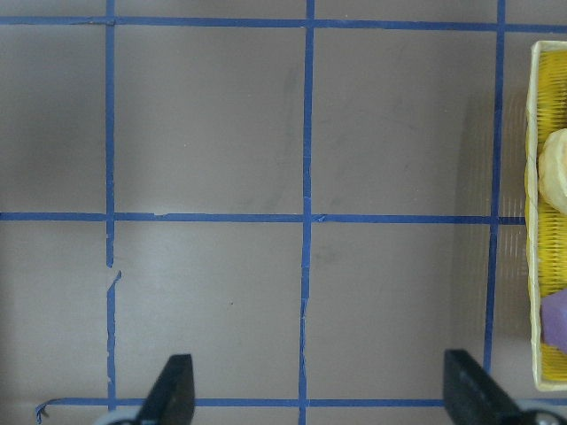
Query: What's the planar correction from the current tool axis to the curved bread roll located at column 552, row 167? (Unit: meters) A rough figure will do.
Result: Go 0.29 meters to the right and 0.08 meters up.
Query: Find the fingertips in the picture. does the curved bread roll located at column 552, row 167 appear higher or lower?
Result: In the picture, the curved bread roll located at column 552, row 167 appears higher than the fingertips.
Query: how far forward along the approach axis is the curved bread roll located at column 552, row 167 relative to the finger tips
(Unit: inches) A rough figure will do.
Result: It's 13 inches.
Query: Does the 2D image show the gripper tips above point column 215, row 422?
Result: Yes.
